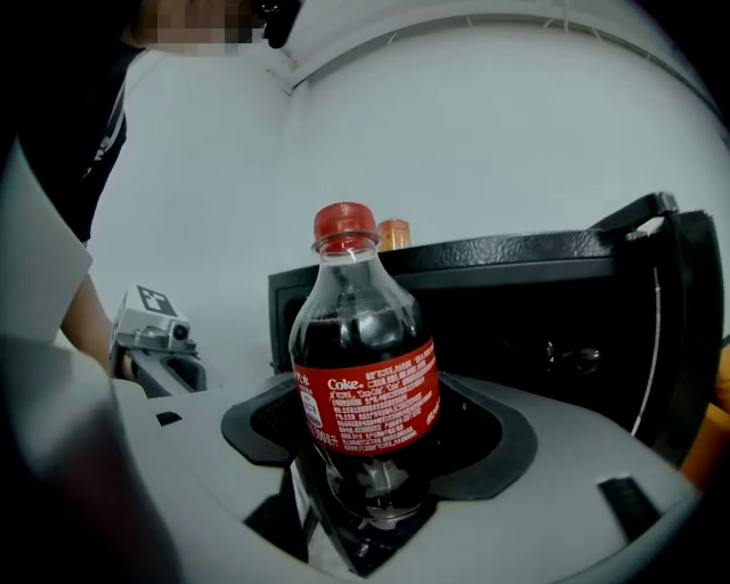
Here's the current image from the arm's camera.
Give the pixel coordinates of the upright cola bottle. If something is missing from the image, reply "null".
(367, 394)

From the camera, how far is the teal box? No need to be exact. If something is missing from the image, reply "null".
null

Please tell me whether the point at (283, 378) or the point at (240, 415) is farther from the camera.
Farther: the point at (283, 378)

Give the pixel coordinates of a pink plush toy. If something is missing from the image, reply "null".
null

